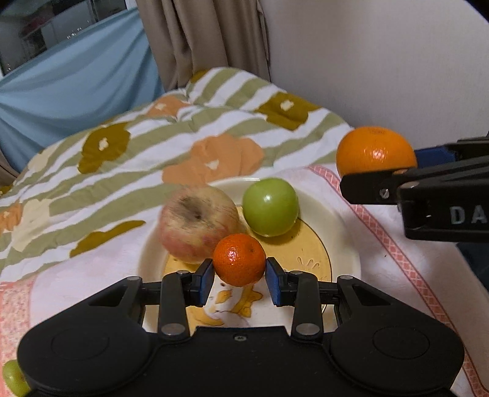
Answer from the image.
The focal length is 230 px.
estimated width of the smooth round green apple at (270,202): 2.1 inches
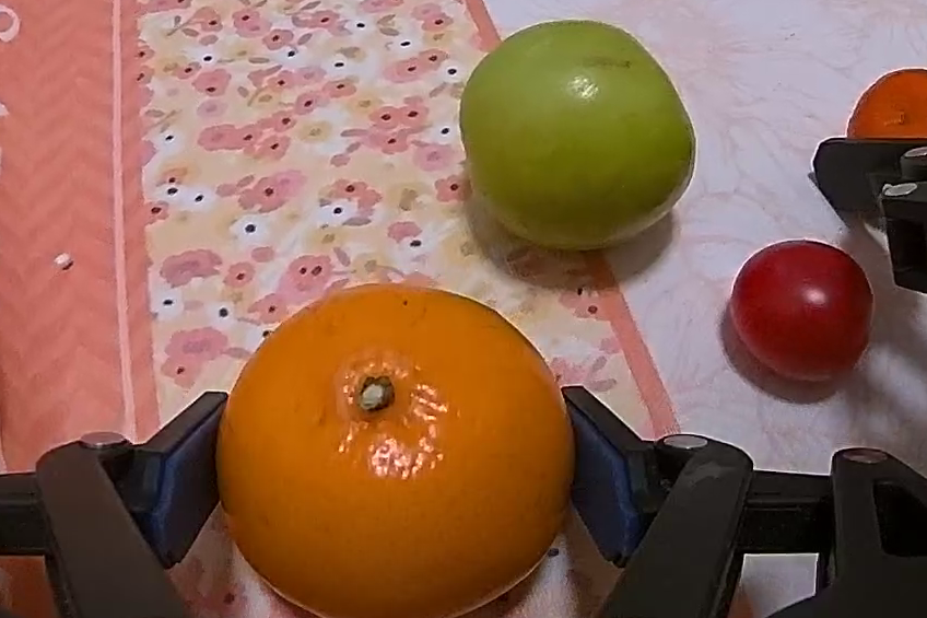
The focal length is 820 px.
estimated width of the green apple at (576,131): 2.0 inches
